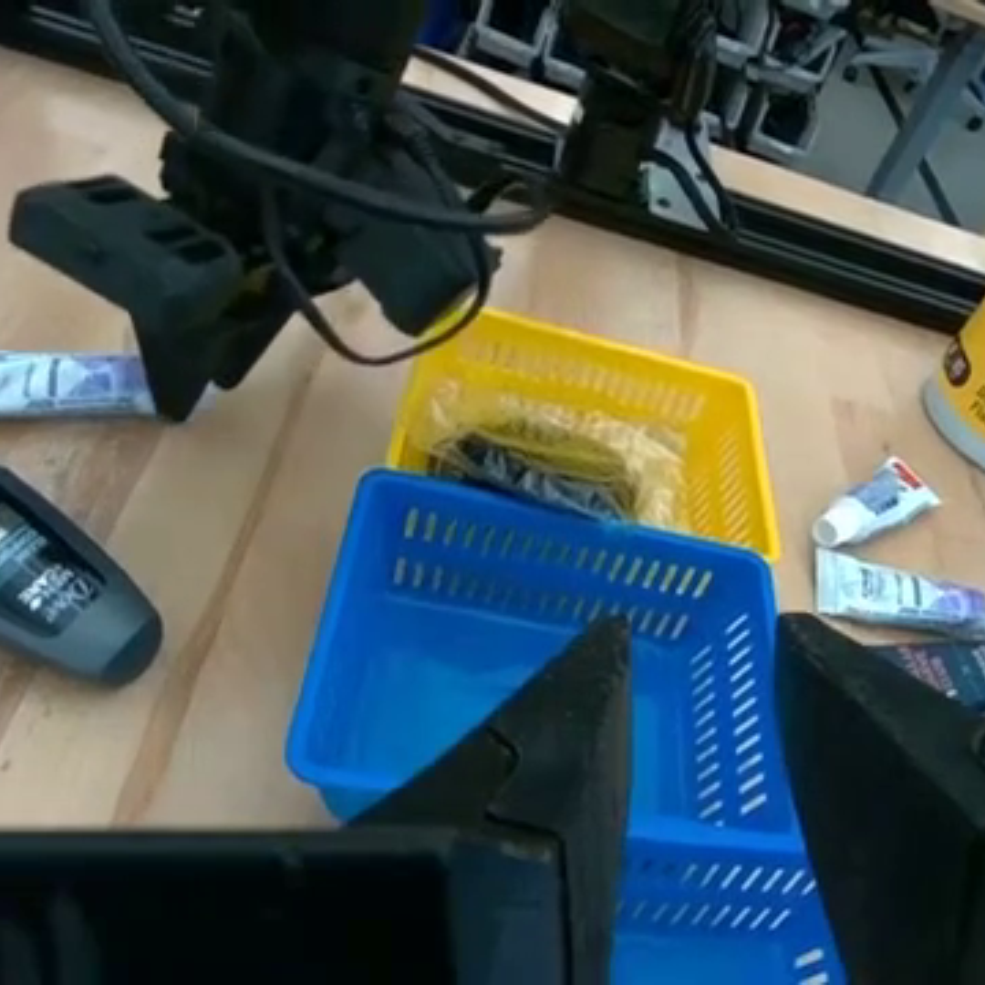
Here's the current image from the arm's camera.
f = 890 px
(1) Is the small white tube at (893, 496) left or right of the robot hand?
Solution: right
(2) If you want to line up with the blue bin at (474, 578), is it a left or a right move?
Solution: left
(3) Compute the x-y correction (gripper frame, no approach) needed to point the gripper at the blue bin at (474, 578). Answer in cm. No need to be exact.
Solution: left 6 centimetres, down 9 centimetres
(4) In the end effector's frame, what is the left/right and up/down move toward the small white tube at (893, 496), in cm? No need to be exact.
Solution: right 13 centimetres, down 11 centimetres
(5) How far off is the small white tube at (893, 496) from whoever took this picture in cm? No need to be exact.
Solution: 46 centimetres
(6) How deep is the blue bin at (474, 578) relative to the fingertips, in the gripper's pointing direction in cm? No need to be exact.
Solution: 21 centimetres
